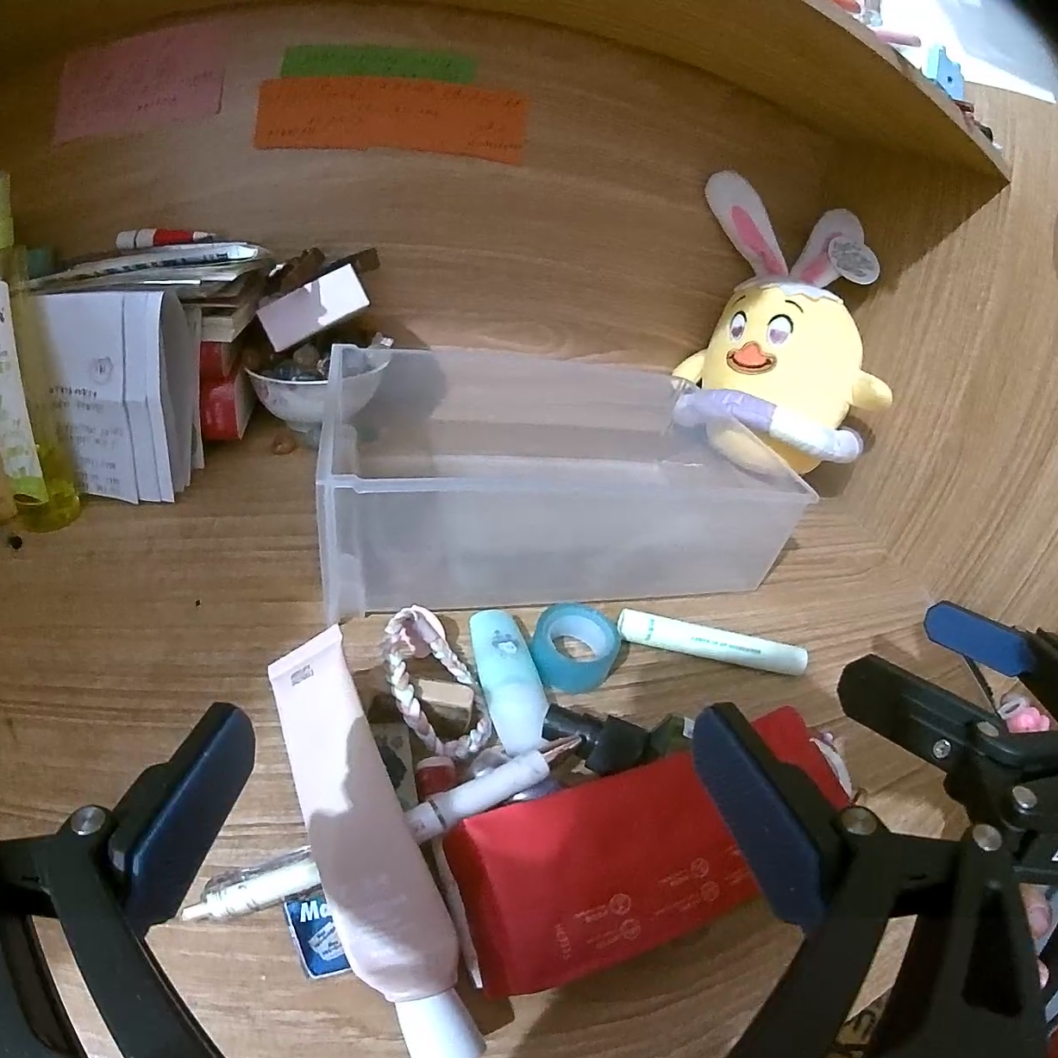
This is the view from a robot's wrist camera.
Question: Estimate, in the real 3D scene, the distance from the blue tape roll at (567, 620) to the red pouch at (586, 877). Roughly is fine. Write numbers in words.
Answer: five inches

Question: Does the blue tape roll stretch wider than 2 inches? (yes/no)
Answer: no

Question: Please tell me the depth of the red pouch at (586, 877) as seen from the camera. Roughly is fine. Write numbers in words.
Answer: five inches

